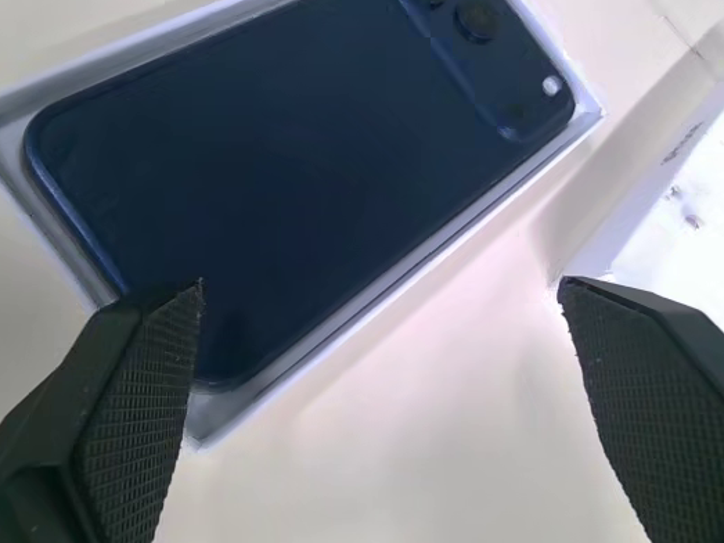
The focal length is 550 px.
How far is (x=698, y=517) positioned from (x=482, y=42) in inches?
6.13

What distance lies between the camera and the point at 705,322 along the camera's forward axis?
0.075 m

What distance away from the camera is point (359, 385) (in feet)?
0.475

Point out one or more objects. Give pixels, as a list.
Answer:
- phone (272, 147)

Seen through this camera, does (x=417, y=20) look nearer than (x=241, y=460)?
No

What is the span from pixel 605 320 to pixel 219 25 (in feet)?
0.436

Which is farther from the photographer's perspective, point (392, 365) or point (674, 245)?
point (674, 245)

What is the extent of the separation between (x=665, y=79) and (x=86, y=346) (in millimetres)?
249

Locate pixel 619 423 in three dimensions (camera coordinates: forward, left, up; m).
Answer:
(0.084, -0.038, -0.023)

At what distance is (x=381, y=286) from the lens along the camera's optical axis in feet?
0.495

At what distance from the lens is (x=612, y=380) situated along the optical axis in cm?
8.5

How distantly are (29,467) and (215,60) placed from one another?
0.385 ft

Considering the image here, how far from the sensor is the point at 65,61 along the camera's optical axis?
0.449ft

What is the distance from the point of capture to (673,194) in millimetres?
211

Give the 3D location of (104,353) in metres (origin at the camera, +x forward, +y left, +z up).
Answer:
(0.066, 0.032, -0.010)

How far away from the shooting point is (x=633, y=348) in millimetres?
80

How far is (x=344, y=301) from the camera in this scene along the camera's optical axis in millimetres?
142
